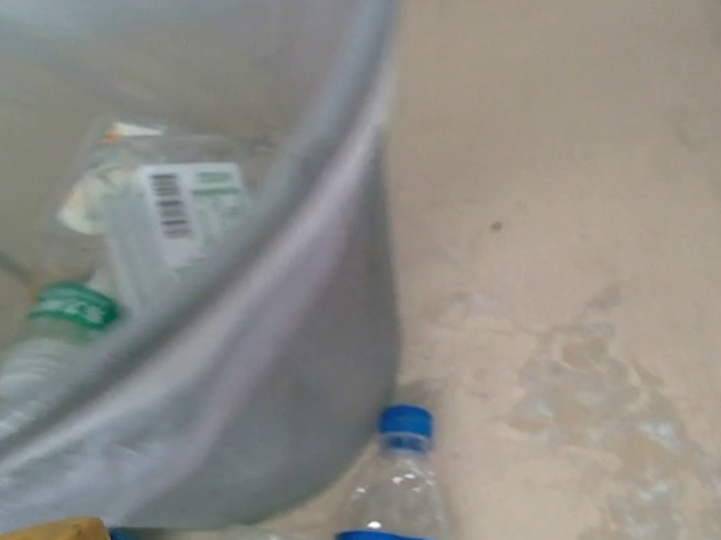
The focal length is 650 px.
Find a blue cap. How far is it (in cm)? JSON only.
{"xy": [404, 418], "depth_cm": 36.5}
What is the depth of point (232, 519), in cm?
33.4
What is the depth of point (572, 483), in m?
0.38
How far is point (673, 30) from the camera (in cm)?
50.3
